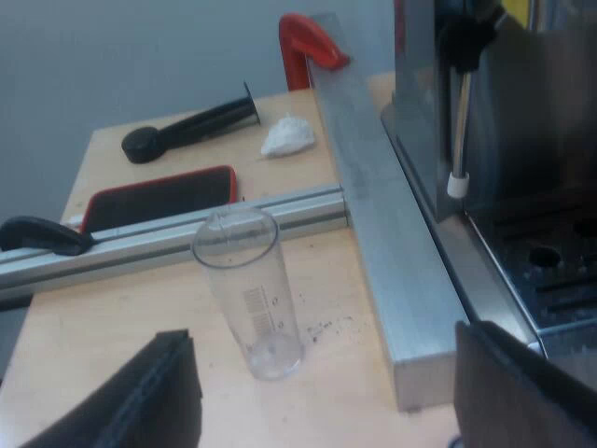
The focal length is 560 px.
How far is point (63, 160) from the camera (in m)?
1.027
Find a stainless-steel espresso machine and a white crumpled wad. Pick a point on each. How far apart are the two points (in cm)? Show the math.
Stainless-steel espresso machine: at (522, 141), depth ≈ 37.0 cm
White crumpled wad: at (287, 137), depth ≈ 59.3 cm
Gap in the image plane ≈ 16.5 cm
Depth gap = 59.3 − 37.0 = 22.3 cm
Straight-line distance = √(gap in the image plane² + depth gap²) = √(16.5² + 22.3²) = 27.7 cm
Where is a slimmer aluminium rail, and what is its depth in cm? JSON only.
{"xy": [167, 238], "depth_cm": 48.4}
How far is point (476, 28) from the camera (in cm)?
30.5
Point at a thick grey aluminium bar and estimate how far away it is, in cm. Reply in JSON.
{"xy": [374, 215], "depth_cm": 42.4}
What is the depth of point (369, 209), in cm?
43.0
